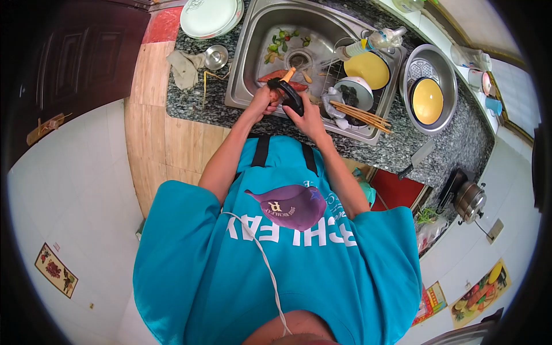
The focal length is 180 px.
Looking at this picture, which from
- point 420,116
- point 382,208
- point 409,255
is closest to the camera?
point 409,255

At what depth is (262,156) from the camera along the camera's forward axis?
1.443 ft

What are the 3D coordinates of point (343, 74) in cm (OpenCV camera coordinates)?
(24.4, -34.8, 54.7)

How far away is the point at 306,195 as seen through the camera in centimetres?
30.0

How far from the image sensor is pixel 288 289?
0.160 meters

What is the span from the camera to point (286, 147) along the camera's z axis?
0.485 meters

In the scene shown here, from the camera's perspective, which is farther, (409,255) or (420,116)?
(420,116)

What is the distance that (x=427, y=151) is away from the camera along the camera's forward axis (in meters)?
0.590

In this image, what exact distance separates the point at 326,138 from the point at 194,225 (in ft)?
1.229

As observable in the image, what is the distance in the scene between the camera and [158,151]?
1.393 meters

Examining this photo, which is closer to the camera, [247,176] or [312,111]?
[247,176]

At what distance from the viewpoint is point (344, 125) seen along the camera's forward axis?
0.578m

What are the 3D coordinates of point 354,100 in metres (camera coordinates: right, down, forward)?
(0.276, -0.242, 0.547)

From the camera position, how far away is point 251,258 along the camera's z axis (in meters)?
0.207

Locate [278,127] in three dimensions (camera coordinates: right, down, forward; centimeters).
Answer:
(0.7, -13.9, 58.7)

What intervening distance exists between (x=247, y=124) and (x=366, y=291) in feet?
1.415

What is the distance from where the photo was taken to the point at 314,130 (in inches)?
17.68

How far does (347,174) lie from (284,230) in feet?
0.785

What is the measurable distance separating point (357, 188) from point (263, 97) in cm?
33.1

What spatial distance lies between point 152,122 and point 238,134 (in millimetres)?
1333

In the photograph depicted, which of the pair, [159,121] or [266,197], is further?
[159,121]

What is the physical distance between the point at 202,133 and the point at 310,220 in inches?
51.46

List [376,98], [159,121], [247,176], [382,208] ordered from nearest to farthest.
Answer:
[247,176] → [376,98] → [382,208] → [159,121]
